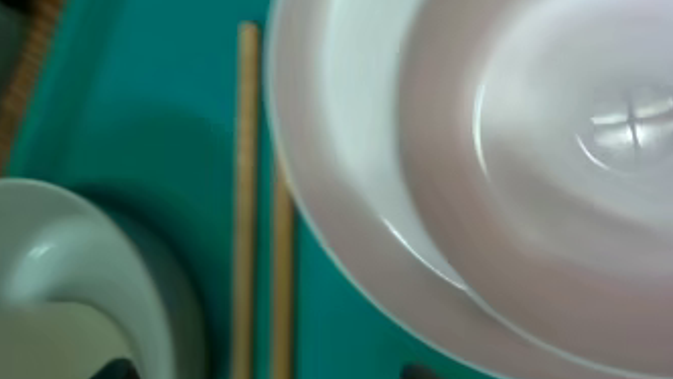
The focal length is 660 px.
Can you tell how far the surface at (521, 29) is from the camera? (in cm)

20.2

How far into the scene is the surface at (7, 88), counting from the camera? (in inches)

10.5

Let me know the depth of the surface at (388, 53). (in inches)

8.3

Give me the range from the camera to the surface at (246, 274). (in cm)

22.8

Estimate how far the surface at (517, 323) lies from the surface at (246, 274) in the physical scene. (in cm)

8.9

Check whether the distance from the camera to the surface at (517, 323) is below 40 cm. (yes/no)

Yes.

